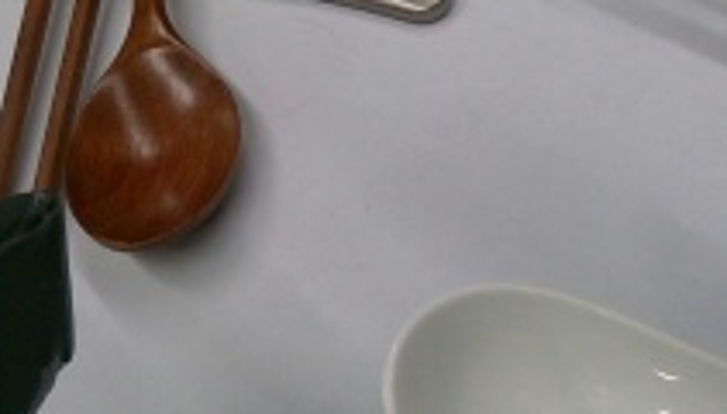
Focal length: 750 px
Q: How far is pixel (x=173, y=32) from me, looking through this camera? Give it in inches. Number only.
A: 7.8
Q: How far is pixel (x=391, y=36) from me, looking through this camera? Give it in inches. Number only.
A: 7.8
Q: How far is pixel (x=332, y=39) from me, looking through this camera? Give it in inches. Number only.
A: 7.9
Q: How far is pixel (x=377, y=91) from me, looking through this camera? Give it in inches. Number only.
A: 7.4
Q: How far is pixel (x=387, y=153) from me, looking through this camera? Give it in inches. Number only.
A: 6.9
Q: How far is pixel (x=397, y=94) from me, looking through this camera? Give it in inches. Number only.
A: 7.3
